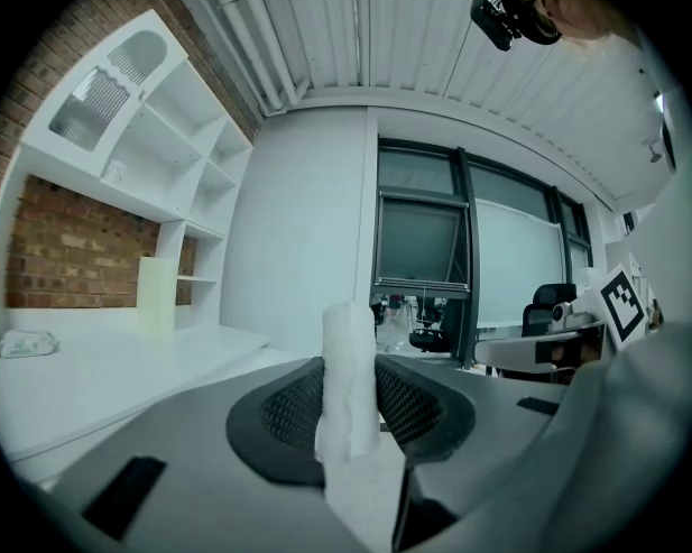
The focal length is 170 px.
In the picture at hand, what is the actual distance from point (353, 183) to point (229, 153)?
0.886 m

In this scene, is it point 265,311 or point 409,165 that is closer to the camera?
point 265,311

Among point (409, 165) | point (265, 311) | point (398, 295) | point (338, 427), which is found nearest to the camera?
point (338, 427)

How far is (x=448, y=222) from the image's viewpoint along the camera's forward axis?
1.403 meters

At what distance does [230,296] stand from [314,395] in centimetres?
132.3

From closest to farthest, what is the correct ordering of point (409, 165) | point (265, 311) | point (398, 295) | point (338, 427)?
point (338, 427), point (265, 311), point (398, 295), point (409, 165)

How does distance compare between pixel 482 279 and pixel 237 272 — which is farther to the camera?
pixel 482 279

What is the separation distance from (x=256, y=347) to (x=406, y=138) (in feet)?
7.039

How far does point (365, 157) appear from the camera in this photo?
3.745ft

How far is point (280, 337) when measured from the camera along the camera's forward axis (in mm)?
1067

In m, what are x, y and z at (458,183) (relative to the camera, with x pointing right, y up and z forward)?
(1.145, 0.952, 1.426)

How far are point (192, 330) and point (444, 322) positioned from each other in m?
1.827

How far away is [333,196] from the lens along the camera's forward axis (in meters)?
1.126

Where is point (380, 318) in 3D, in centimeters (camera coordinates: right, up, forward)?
(29.1, -34.7, 137.8)

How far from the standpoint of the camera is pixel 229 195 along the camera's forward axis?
0.818 m

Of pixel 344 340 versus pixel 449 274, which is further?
pixel 449 274

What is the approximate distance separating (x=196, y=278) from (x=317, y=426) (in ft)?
2.942

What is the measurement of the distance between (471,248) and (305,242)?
1.380 m

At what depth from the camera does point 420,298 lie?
1.361m

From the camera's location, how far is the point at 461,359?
125.3cm

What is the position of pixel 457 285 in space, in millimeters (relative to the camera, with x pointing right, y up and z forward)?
(913, -73, 1255)

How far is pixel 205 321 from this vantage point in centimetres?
76.8

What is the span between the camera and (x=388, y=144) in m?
1.451
